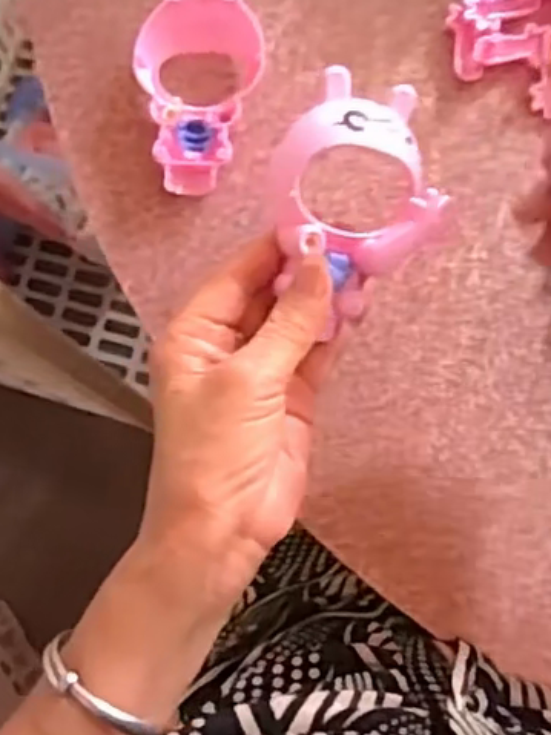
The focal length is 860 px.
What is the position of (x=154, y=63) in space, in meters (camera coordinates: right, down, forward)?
(-0.060, -0.148, 0.421)

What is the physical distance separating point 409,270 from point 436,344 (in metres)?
0.038

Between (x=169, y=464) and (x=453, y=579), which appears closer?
(x=169, y=464)

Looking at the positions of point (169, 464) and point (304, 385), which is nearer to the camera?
point (169, 464)

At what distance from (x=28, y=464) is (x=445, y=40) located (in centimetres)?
89.4

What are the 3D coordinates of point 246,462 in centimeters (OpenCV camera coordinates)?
(-1.1, 3.5, 31.3)

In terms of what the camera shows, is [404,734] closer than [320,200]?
Yes

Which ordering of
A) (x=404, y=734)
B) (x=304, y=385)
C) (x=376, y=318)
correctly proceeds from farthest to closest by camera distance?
(x=376, y=318), (x=304, y=385), (x=404, y=734)

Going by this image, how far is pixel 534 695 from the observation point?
0.344 m

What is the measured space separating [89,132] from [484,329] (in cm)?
21.5

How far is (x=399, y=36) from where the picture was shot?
0.431 metres

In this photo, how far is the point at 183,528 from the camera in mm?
312

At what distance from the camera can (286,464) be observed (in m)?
0.339

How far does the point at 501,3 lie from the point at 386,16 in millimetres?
55

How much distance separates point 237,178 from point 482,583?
0.222 metres

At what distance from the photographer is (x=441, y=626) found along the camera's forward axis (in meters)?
0.381

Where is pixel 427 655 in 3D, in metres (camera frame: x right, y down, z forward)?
(0.063, 0.121, 0.362)

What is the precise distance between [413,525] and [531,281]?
0.413 ft

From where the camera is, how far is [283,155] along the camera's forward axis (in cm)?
34.0

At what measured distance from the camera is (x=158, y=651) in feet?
1.068

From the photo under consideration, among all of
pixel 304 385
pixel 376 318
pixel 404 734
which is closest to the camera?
pixel 404 734

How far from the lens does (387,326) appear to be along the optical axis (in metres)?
0.407

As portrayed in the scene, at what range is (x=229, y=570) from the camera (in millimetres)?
325
